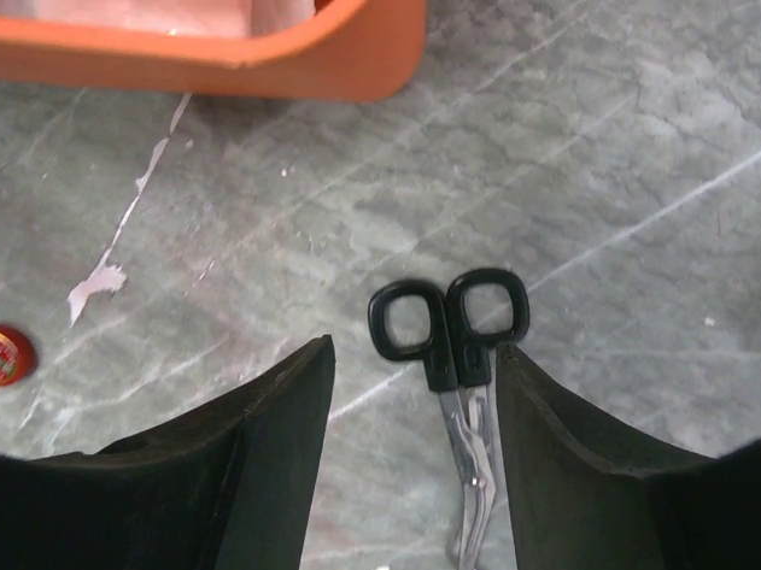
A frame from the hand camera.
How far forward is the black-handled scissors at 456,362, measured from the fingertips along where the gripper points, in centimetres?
About 3.0 cm.
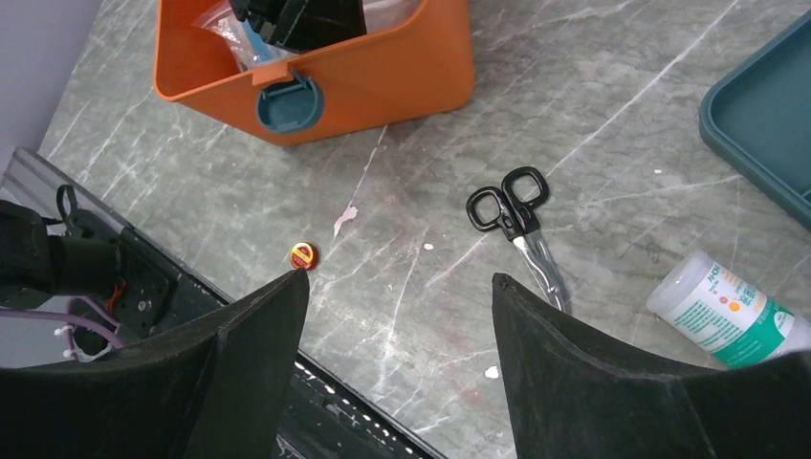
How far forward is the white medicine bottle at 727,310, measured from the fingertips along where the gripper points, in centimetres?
About 2.6 cm.
